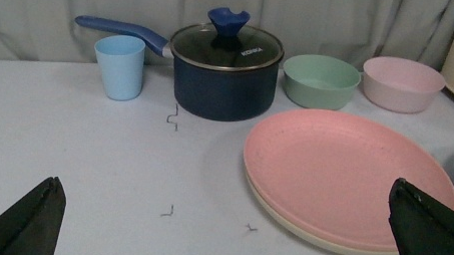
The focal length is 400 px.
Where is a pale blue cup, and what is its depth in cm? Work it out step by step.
Pixel: (118, 53)
Edges: (119, 35), (119, 99)
Span in pixels = 99 - 35 = 64 px
Real span ~ 10.2 cm
Distance from the camera = focal length * real span / span in pixels = 400 * 10.2 / 64 = 63.7 cm
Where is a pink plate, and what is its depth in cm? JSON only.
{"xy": [324, 167], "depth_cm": 48.5}
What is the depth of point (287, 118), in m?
0.53
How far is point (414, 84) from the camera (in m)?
0.66
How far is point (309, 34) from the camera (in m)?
0.68
